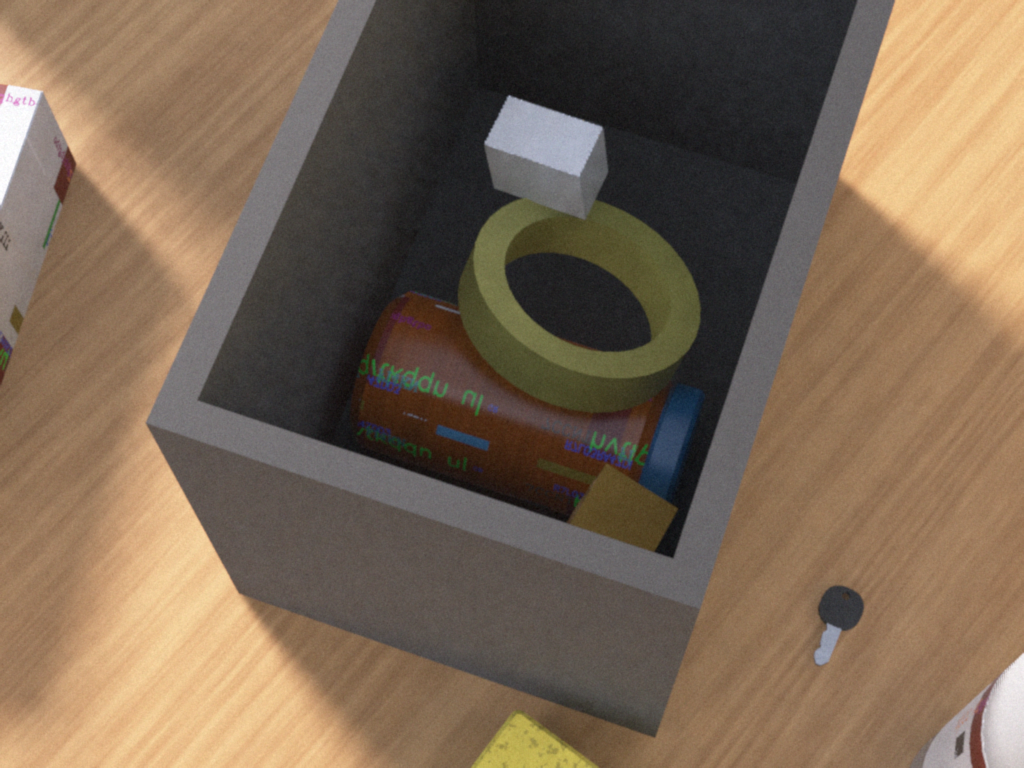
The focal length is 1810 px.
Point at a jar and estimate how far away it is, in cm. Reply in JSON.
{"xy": [499, 424], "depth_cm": 78.1}
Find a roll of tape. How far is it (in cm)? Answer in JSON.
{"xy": [554, 358], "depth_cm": 74.5}
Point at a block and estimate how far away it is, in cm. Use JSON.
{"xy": [547, 157], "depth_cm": 76.2}
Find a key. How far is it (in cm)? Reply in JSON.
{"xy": [836, 618], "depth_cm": 81.8}
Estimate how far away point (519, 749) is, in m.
0.761
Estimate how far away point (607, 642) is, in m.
0.679
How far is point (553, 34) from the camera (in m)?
0.855
